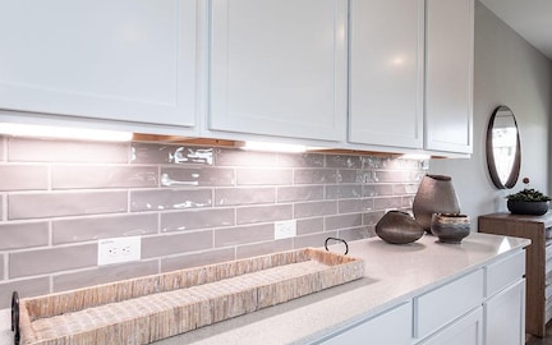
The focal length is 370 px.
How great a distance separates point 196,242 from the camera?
4.46 ft

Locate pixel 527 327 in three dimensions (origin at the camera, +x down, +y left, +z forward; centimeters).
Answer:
(121, -196, 274)

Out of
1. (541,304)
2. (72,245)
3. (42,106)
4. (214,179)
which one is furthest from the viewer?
(541,304)

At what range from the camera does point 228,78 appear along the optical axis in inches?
43.8

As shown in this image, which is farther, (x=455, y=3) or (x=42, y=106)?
(x=455, y=3)

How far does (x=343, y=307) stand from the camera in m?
1.05

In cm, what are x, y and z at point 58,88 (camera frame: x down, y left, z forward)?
(-18, 46, 86)

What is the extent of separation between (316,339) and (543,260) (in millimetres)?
2567

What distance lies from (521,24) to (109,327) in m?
4.15

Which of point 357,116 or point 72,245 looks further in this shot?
point 357,116

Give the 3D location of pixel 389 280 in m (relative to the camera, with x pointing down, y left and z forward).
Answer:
(0.38, -0.40, 1.28)

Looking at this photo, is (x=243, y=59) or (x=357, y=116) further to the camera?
(x=357, y=116)

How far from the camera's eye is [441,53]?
194 centimetres

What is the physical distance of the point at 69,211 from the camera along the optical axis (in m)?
1.12

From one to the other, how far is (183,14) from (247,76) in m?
0.24

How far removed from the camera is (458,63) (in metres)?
2.06

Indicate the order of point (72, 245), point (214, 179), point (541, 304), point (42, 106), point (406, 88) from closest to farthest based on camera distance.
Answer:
1. point (42, 106)
2. point (72, 245)
3. point (214, 179)
4. point (406, 88)
5. point (541, 304)

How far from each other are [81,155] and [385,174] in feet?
5.07

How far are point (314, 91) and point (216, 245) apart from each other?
0.67 metres

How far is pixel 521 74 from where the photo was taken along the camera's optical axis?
3.67 metres

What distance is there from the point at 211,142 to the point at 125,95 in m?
0.37

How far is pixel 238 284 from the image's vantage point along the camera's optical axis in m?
1.24

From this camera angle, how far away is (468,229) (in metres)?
1.88
